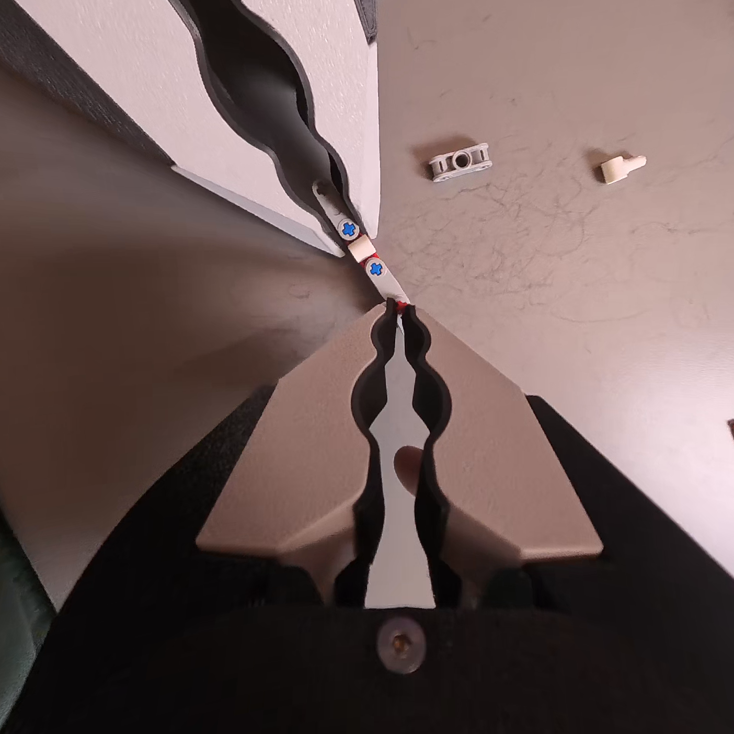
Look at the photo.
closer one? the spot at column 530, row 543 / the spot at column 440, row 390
the spot at column 530, row 543
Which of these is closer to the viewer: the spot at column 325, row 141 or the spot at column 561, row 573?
the spot at column 561, row 573
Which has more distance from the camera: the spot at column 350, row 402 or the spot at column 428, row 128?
the spot at column 428, row 128
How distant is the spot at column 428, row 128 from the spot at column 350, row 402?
122 millimeters
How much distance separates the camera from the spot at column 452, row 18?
149 millimeters
